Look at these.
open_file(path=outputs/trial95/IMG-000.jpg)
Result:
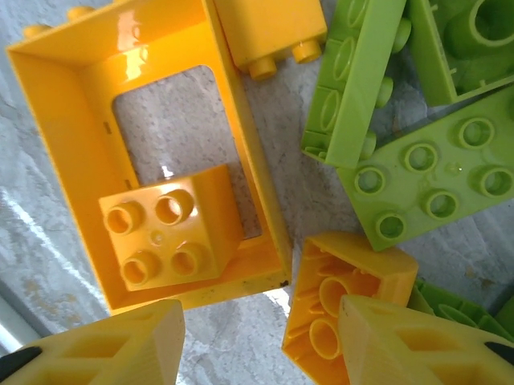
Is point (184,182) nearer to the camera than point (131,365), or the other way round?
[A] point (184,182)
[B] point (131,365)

B

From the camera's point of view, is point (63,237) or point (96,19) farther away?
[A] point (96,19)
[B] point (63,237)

B

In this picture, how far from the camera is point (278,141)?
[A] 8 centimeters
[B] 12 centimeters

B

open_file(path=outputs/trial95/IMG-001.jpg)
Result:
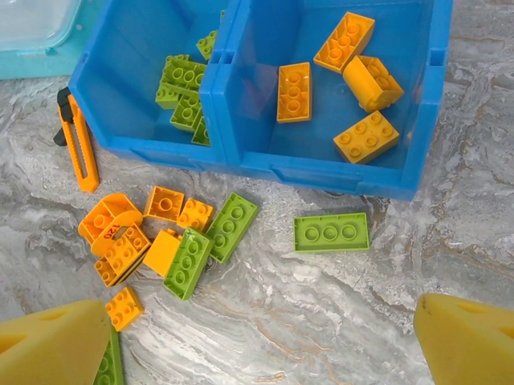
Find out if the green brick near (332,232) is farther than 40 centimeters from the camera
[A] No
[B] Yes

A

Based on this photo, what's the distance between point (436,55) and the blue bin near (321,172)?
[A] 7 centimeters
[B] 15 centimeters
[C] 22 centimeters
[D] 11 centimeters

D

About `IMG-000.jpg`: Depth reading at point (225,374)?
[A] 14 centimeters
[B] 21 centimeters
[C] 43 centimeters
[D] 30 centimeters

A

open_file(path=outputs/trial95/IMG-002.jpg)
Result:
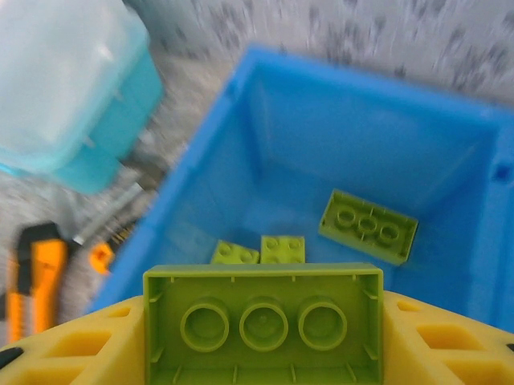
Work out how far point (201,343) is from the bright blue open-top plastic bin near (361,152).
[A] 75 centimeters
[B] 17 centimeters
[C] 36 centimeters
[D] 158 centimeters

B

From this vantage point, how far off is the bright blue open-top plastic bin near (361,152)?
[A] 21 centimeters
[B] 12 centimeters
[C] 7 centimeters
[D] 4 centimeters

A

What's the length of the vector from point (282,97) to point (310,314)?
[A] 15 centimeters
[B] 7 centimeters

A

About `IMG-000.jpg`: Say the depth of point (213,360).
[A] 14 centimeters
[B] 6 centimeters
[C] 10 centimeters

A

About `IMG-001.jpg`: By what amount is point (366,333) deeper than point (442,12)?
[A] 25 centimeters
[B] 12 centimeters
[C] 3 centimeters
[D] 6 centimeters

D

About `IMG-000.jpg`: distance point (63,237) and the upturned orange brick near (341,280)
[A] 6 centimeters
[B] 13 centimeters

B

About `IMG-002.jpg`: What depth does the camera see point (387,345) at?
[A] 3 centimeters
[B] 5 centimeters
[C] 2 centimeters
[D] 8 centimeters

D

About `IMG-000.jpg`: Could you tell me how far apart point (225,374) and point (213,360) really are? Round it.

1 centimeter.

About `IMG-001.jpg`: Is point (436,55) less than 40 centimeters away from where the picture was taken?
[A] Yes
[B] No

A

